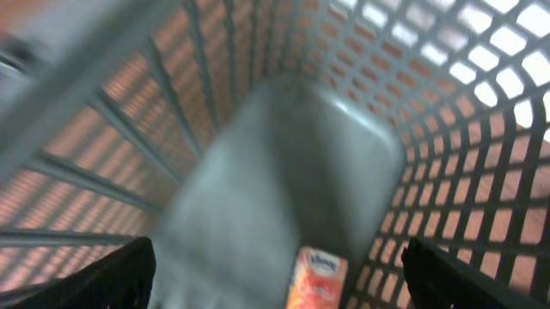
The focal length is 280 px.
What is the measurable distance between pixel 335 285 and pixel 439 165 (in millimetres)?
185

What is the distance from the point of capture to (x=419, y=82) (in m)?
0.312

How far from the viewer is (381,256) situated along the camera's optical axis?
0.317 m

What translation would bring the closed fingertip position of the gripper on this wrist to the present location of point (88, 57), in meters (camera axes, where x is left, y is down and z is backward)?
(0.080, -0.076, -0.023)

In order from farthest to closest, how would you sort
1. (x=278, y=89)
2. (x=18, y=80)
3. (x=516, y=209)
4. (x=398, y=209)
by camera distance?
(x=278, y=89), (x=398, y=209), (x=516, y=209), (x=18, y=80)

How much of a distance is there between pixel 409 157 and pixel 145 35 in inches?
13.78

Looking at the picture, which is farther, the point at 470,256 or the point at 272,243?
the point at 272,243

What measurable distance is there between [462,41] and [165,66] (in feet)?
0.857

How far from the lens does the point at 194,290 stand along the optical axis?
11.98 inches

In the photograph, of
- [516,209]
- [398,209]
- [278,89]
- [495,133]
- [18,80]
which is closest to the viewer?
[18,80]

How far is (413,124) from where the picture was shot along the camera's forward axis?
35.9 centimetres

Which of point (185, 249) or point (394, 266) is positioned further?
point (185, 249)

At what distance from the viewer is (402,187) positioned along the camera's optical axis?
14.34 inches

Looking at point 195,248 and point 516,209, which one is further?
point 195,248

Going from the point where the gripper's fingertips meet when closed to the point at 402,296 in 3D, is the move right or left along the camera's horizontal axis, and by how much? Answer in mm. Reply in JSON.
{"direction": "right", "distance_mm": 117}

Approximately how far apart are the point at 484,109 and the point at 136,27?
328mm

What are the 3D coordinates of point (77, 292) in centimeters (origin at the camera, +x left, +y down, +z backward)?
(4.5, 3.1, -6.3)

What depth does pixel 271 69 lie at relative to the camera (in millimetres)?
374

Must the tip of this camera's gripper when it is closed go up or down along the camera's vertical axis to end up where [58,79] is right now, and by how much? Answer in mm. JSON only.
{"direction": "up", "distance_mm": 64}

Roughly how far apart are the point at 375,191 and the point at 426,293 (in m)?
0.305

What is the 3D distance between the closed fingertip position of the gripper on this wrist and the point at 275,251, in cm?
24.9

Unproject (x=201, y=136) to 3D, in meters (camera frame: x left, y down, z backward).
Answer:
(0.079, -0.020, -0.292)

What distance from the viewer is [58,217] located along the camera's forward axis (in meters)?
0.154

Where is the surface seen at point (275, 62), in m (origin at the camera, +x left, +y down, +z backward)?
(0.002, -0.122, -0.367)

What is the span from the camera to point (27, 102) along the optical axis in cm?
10.6

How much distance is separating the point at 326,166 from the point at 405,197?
10.6 centimetres

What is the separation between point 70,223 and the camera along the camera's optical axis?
0.550 feet
